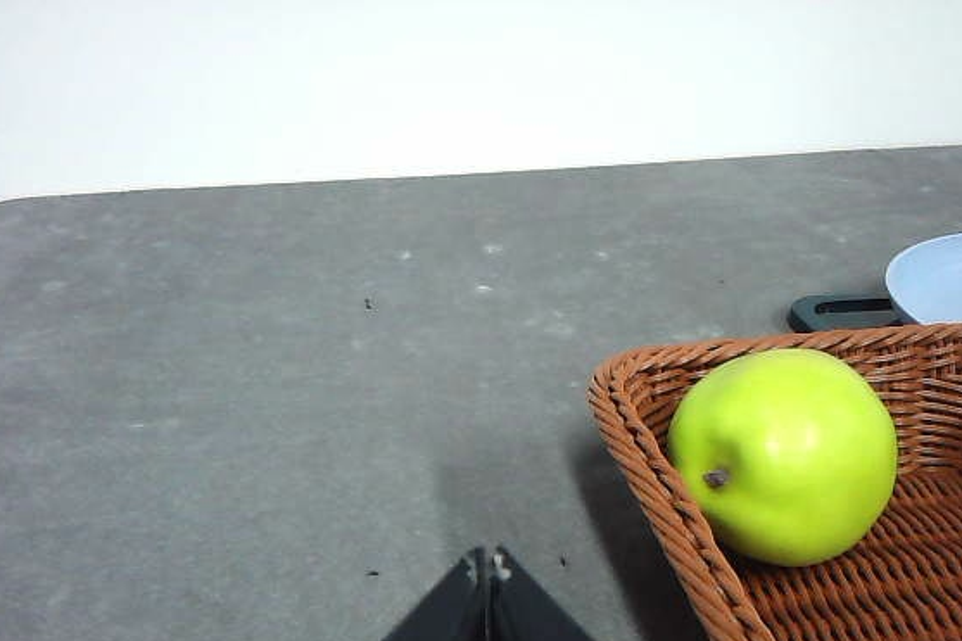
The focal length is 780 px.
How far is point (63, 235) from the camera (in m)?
0.611
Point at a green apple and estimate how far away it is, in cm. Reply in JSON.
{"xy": [779, 439], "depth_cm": 24.1}
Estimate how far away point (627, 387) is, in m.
0.294
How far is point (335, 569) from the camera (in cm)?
30.0
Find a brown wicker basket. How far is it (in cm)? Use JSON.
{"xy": [902, 629], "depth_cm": 25.7}
